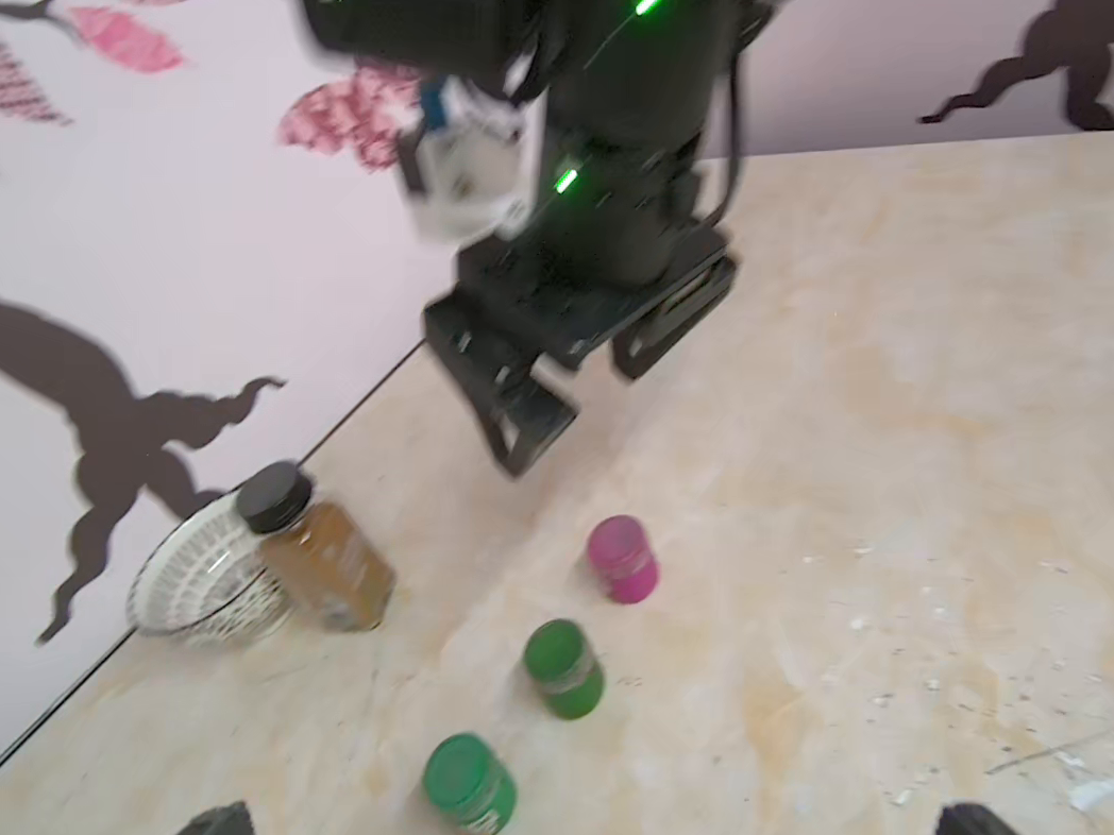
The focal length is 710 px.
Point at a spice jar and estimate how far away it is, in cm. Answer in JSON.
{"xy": [322, 560], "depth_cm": 41.0}
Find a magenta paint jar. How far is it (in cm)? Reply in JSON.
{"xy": [620, 550], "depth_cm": 38.2}
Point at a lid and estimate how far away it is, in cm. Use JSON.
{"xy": [463, 763], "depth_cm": 32.1}
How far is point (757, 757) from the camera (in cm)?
31.4
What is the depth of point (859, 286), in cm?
52.7
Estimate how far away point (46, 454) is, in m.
0.511
